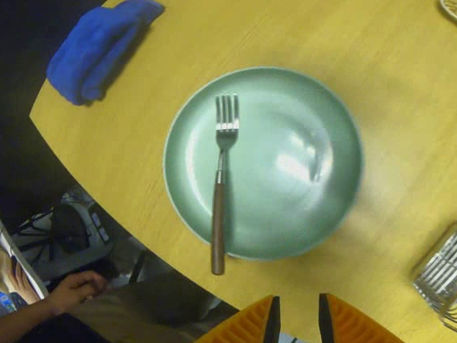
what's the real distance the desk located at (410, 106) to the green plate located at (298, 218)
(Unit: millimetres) 185 mm
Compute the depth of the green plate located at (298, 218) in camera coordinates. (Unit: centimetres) 25.9 cm
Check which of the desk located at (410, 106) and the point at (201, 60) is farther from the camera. the point at (201, 60)
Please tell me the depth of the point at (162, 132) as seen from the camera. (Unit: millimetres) 327 mm
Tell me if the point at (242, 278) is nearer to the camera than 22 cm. no
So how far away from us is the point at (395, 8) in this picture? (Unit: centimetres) 21.7 cm
